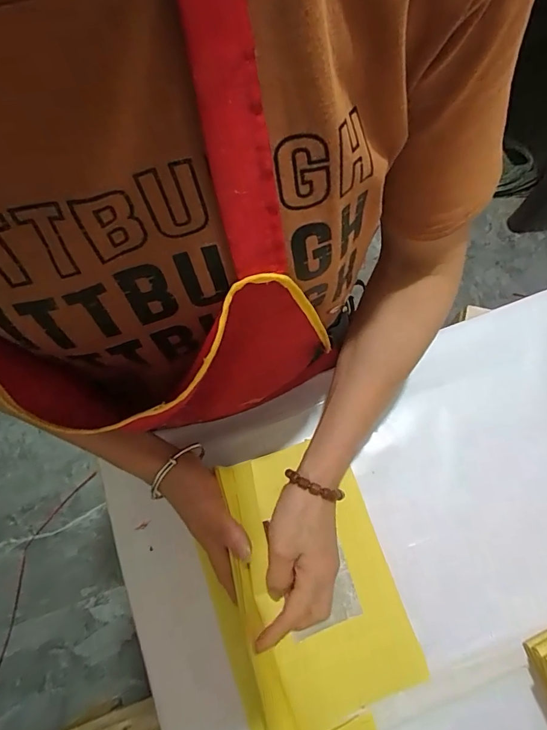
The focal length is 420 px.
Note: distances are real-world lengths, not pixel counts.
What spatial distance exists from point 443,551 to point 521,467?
5.17 inches

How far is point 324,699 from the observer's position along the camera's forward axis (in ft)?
1.16

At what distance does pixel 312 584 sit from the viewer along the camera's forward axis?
0.32m

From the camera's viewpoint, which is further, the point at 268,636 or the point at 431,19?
the point at 268,636

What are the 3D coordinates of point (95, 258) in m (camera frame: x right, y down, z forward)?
(-0.073, -0.044, 0.182)

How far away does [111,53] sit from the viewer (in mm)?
131

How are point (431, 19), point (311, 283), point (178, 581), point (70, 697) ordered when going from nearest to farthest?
point (431, 19), point (311, 283), point (178, 581), point (70, 697)

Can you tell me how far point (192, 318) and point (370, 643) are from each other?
33.3cm

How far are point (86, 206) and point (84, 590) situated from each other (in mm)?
1351

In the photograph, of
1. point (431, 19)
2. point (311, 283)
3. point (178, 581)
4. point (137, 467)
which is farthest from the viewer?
point (178, 581)

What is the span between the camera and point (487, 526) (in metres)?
0.45

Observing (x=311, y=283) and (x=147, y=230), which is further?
(x=311, y=283)

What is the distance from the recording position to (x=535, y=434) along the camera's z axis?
0.47 m

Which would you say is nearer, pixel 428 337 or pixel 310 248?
pixel 310 248

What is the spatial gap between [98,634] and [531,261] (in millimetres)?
1832

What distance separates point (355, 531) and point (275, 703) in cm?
14.9

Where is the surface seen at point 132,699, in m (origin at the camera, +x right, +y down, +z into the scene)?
(-0.366, 0.874, 1.118)

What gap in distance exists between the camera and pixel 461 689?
381 millimetres

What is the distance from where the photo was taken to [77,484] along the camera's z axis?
1.34 metres

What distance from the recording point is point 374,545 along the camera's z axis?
0.39 m

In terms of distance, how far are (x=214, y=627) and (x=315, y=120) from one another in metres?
0.42

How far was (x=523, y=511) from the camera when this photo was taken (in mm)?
448

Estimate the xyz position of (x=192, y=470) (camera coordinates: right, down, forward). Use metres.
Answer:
(-0.065, 0.087, 0.350)
